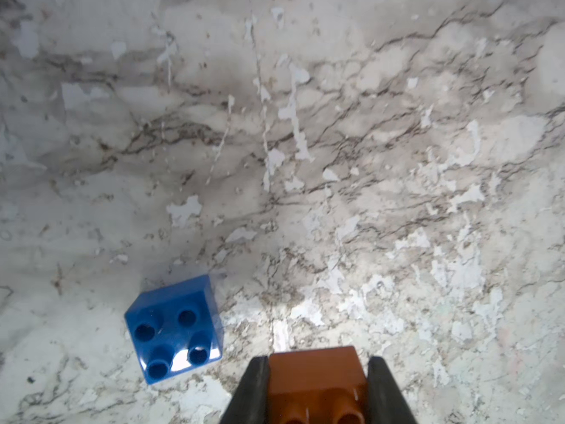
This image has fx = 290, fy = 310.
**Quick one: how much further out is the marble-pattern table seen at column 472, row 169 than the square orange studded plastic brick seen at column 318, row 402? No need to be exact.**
9 centimeters

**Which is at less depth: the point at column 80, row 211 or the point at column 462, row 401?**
the point at column 80, row 211

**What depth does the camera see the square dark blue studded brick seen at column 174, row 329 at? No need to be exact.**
13 centimeters

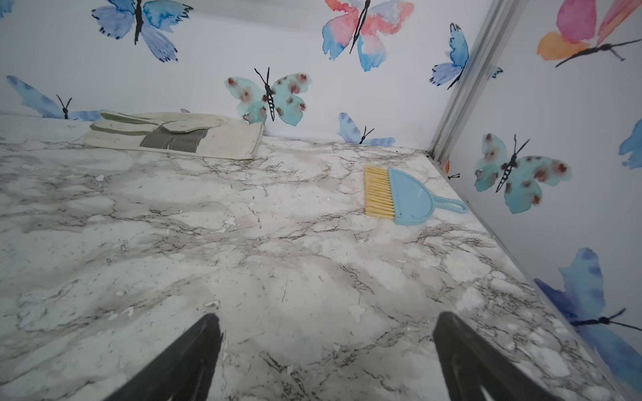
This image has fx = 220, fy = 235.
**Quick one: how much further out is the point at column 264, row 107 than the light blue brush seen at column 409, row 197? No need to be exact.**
10 centimeters

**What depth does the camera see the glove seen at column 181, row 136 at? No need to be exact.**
38 centimeters

